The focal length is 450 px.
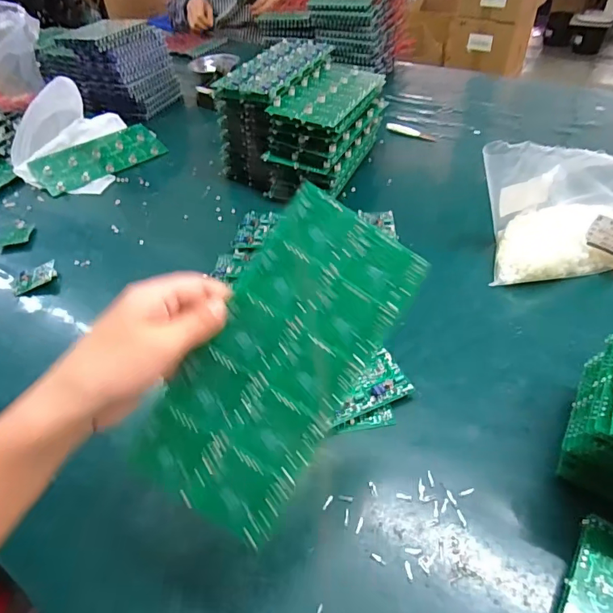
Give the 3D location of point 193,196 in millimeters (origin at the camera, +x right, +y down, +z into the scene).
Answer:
(-191, -187, 768)

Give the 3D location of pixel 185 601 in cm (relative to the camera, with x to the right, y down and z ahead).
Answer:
(-9.0, 21.8, 33.5)

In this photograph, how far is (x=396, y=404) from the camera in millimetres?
452

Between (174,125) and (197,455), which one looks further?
(174,125)

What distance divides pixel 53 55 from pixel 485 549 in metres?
1.28

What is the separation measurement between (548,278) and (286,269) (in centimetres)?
40.0

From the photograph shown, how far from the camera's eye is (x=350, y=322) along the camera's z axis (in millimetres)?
318

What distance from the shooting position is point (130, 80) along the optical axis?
0.97m

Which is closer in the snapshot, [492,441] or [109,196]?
[492,441]

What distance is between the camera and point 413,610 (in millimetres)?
327

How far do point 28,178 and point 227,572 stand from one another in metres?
0.77

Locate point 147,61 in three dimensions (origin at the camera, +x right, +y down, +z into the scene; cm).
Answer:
(-35.3, -54.4, 100.5)

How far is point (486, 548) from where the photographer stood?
1.167 ft

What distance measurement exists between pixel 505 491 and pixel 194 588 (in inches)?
10.37

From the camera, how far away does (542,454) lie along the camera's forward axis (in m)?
0.40

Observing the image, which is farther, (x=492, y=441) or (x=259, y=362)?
(x=492, y=441)

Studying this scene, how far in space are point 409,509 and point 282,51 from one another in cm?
74.8

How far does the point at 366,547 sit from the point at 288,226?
0.26 metres

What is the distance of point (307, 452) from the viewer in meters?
0.31

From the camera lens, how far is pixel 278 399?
1.000 ft

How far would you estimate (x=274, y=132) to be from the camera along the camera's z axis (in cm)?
68.6

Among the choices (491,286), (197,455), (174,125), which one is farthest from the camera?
(174,125)

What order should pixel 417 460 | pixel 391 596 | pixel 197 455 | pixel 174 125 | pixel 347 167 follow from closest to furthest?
pixel 197 455, pixel 391 596, pixel 417 460, pixel 347 167, pixel 174 125
